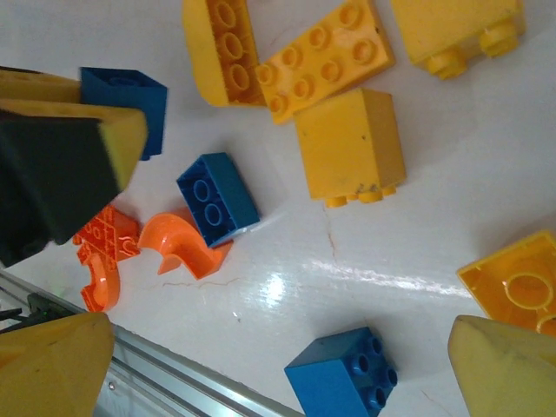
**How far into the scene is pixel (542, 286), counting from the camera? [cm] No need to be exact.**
11cm

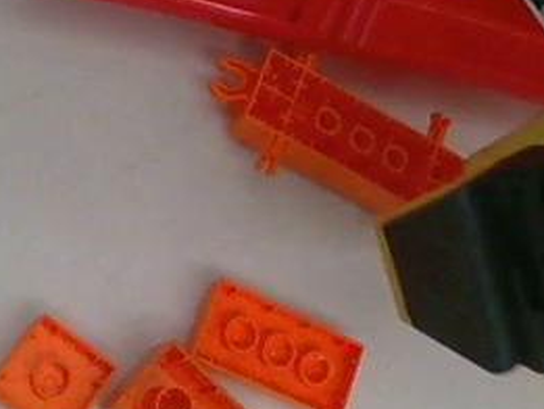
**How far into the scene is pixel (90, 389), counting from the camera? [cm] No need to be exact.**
27cm

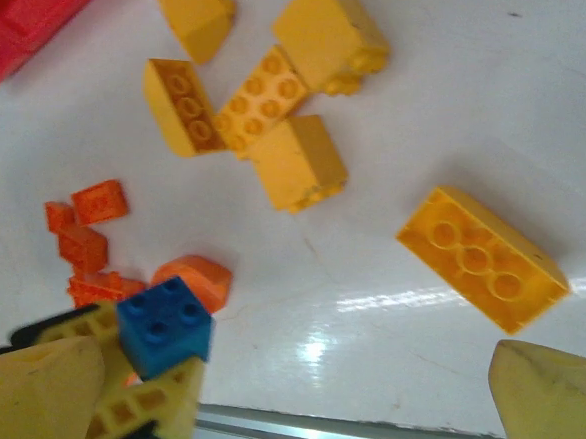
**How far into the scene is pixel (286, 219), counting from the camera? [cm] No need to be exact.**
24cm

